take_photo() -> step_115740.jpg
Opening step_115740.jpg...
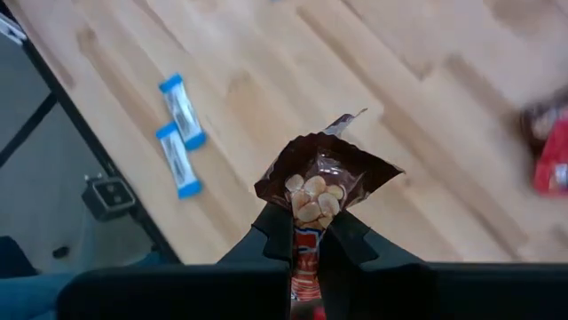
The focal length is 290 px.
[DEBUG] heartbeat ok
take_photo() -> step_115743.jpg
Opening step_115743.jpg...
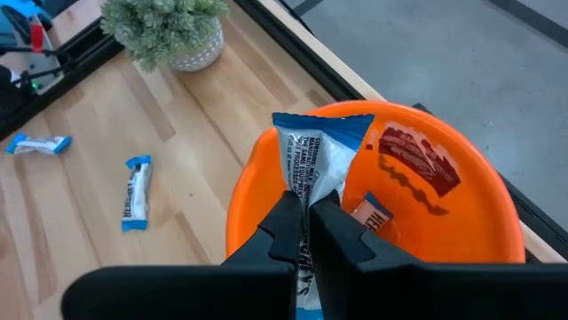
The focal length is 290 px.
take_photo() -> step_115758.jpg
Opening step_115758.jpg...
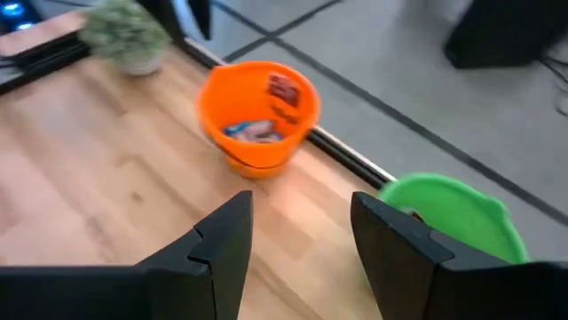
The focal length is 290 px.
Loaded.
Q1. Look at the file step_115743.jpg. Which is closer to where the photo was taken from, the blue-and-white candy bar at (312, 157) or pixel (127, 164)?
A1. The blue-and-white candy bar at (312, 157)

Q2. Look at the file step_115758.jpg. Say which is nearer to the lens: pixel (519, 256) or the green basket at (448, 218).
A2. Pixel (519, 256)

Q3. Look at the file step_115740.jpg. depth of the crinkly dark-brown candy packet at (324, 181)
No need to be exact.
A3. 4 inches

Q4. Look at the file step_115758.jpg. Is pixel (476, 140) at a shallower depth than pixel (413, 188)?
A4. No

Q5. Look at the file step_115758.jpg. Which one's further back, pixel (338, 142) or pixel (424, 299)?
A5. Pixel (338, 142)

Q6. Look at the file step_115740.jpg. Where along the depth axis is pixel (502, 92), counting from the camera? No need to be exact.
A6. 11 inches

